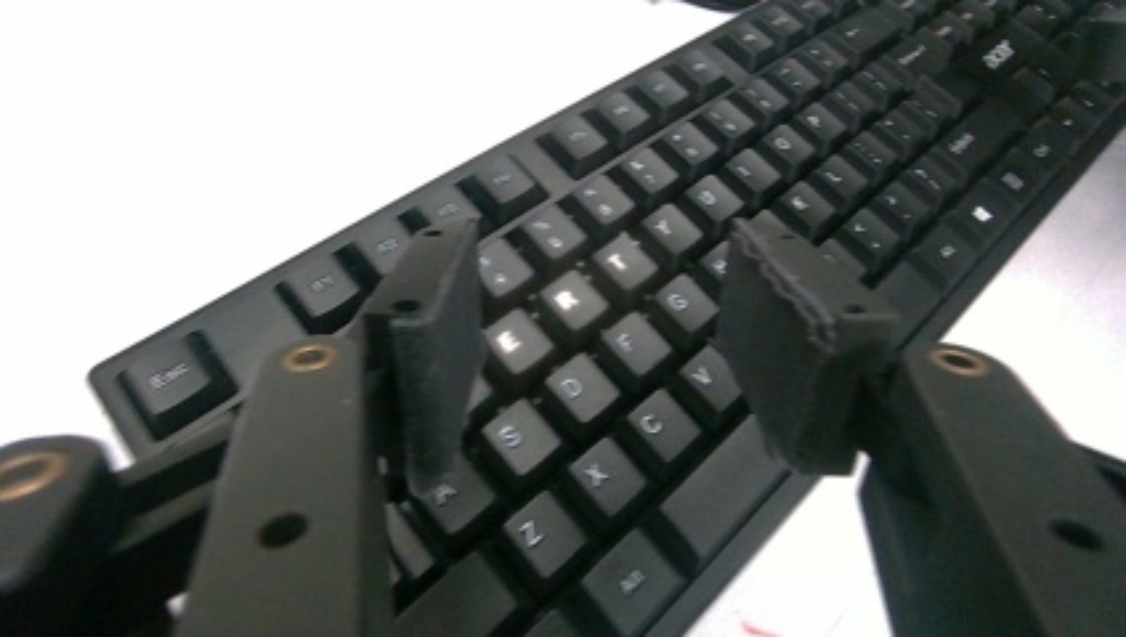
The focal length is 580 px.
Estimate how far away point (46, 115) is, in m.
0.176
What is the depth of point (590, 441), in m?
0.137
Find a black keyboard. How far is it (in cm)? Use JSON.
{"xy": [893, 126], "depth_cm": 19.7}
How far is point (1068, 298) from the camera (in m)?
0.200
